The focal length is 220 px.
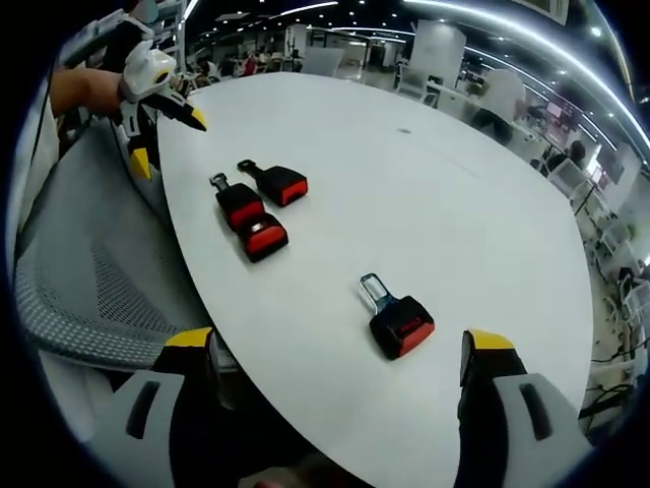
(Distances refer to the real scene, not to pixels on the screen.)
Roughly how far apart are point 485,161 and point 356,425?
0.794 metres

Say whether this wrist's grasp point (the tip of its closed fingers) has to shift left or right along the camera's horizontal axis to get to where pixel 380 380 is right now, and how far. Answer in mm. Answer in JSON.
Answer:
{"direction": "right", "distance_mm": 40}

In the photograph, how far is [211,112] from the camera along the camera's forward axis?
23.91 inches

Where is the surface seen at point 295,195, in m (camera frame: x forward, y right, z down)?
(0.303, -0.052, -0.070)

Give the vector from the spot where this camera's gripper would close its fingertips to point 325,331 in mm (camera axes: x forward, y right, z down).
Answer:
(66, -10, 21)

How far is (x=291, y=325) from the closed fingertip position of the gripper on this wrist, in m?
0.080

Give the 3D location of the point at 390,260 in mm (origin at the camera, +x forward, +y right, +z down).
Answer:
(255, 72, 20)

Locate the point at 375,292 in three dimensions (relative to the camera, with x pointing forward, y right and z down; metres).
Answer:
(0.223, 0.047, 0.052)

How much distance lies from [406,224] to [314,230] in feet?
0.444

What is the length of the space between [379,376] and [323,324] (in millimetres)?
73

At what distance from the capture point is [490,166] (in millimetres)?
540

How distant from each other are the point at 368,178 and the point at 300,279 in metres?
0.234

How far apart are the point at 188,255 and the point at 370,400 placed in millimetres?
257

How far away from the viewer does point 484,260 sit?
0.891 ft

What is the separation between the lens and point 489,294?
23.2 cm

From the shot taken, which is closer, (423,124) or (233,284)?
(233,284)

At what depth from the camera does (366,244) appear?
0.879 feet

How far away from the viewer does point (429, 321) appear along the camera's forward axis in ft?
0.595

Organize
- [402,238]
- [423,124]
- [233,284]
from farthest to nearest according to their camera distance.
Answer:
[423,124]
[402,238]
[233,284]

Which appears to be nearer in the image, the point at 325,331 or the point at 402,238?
the point at 325,331

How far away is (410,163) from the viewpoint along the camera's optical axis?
43.9 centimetres

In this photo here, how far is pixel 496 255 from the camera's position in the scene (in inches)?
11.11

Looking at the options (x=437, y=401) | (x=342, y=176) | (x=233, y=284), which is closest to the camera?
(x=437, y=401)

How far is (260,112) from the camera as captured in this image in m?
0.563

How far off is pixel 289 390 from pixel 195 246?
0.671ft

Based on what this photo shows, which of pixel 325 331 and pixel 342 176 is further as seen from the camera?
pixel 342 176

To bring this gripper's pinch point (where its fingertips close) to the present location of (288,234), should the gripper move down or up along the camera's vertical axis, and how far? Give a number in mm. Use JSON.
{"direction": "up", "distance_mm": 74}
